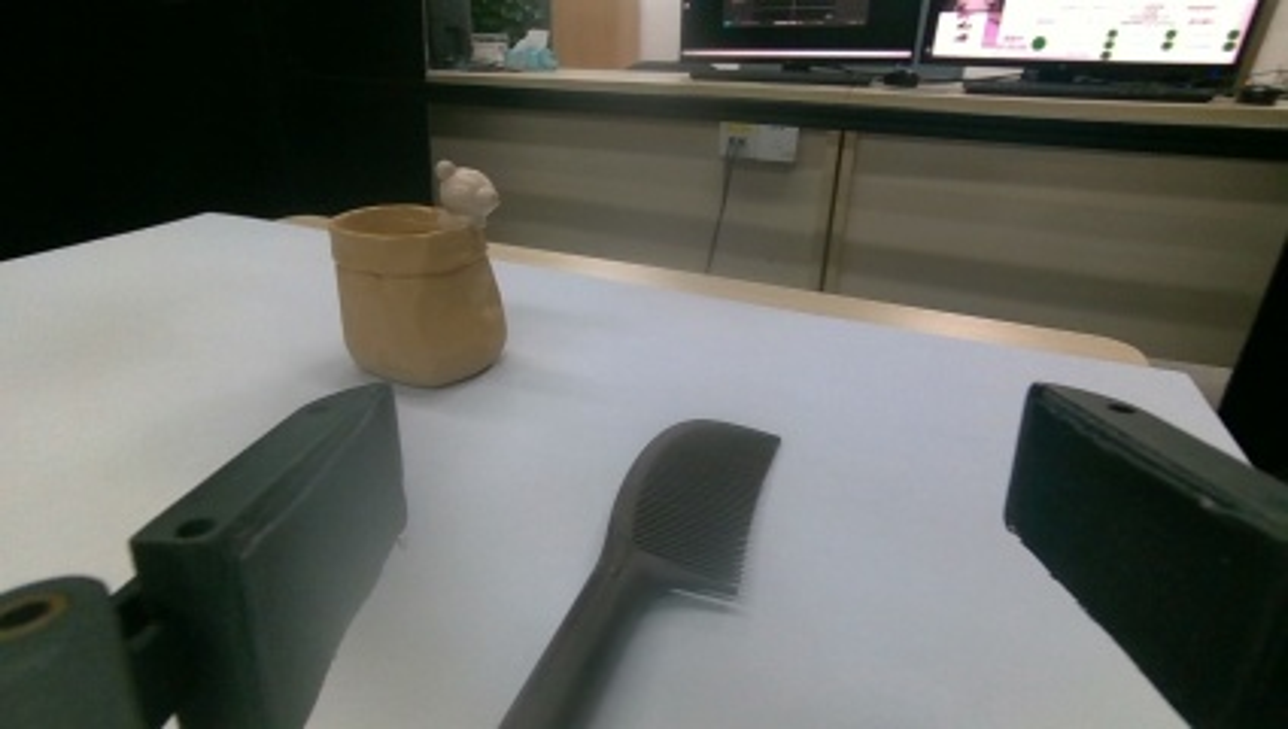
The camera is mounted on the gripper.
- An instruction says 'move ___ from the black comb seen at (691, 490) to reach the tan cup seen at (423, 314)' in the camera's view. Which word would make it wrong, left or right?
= right
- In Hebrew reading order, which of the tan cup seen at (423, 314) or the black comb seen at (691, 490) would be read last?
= the tan cup
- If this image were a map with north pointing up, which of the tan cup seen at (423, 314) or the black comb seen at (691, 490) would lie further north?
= the tan cup
